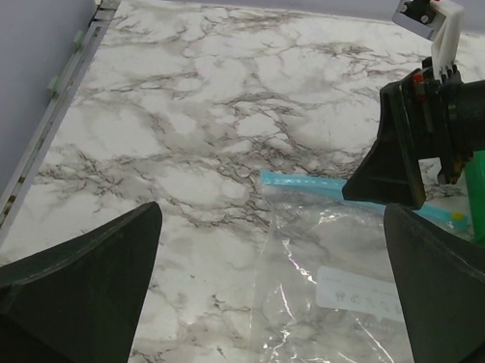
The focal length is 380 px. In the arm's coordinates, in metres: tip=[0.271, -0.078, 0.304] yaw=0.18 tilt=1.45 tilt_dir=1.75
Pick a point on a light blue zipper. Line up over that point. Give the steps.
Light blue zipper: pixel (326, 187)
Where the gripper would land: (259, 333)
Offset right in the picture: about 0.067 m
Offset up in the picture: about 0.144 m
Picture right, in the arm's axes = (cos(yaw), sin(yaw)) = (cos(0.18), sin(0.18)) = (0.984, 0.179)
Picture up, in the arm's axes = (-sin(yaw), cos(yaw)) = (-0.179, 0.984)
Move = offset right * picture right + offset up * picture up = 0.067 * (0.984, 0.179) + 0.144 * (-0.179, 0.984) = (0.040, 0.154) m
Goal = tip + move = (0.271, -0.078) + (0.040, 0.154) = (0.311, 0.076) m
Distance to move = sqrt(0.040^2 + 0.154^2) = 0.159 m
Lined up before the move (within 0.02 m)? 0.159 >= 0.02, so no
